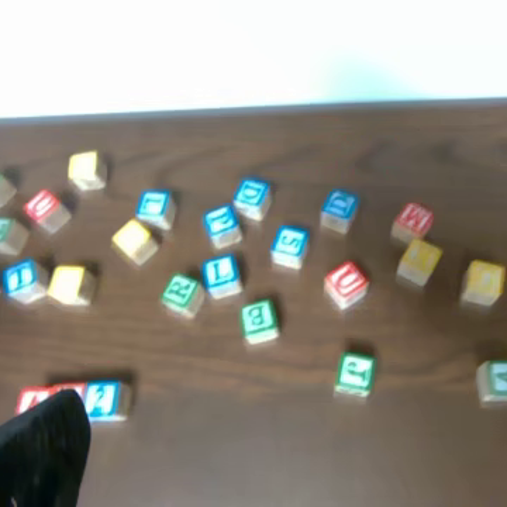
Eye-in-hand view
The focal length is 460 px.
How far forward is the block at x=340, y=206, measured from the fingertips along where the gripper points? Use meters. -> 0.378 meters
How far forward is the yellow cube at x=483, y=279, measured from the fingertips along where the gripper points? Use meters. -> 0.311 meters
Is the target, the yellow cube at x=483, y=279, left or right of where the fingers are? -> right
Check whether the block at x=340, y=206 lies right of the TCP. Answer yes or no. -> yes
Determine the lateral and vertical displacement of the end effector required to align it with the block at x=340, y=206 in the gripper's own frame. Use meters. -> 0.033 meters right and 0.083 meters down
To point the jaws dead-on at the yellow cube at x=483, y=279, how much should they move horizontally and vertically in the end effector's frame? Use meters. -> 0.167 meters right and 0.132 meters down
